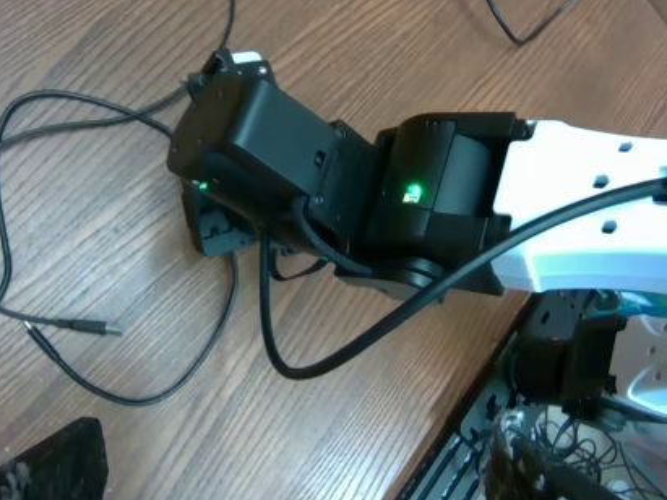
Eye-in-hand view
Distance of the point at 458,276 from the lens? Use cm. ~22.7 centimetres
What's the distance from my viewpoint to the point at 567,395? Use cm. ~42.6 centimetres
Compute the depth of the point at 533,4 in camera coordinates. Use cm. ~66.3 centimetres
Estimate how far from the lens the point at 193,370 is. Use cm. ~43.0 centimetres
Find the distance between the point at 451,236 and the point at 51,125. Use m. ~0.349 metres
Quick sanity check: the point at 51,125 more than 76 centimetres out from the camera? no
